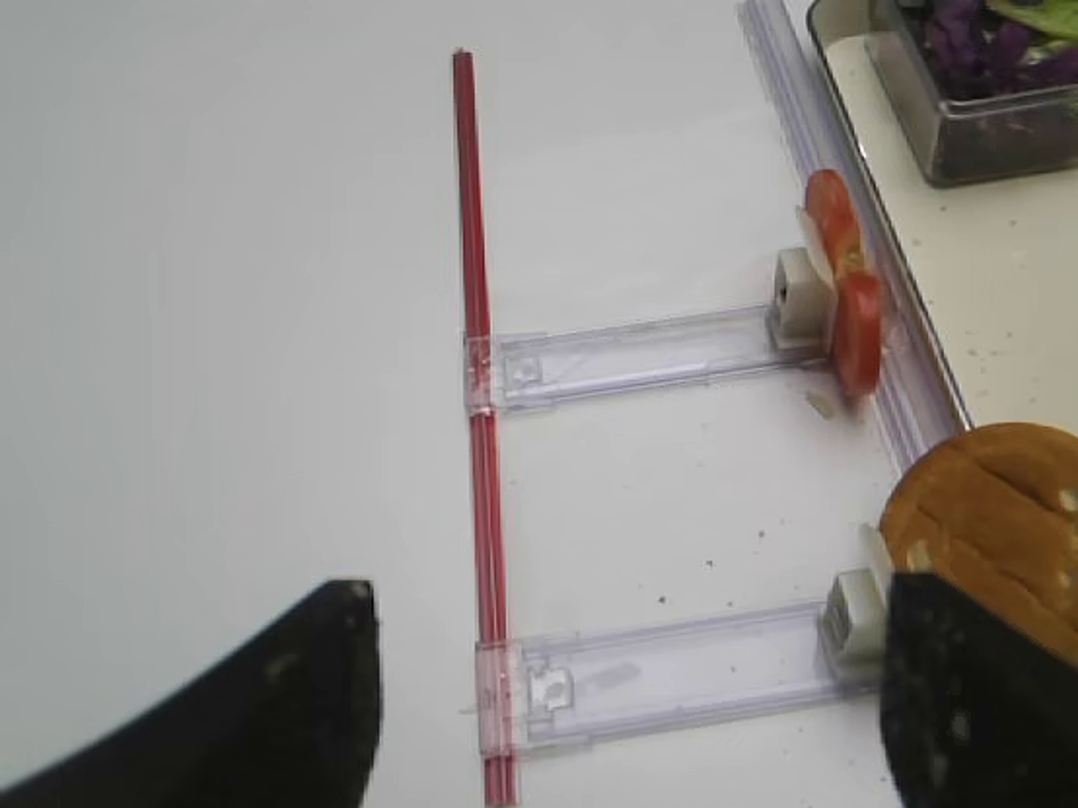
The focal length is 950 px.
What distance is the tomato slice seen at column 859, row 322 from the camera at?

34.5 cm

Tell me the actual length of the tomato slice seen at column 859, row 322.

4.6 cm

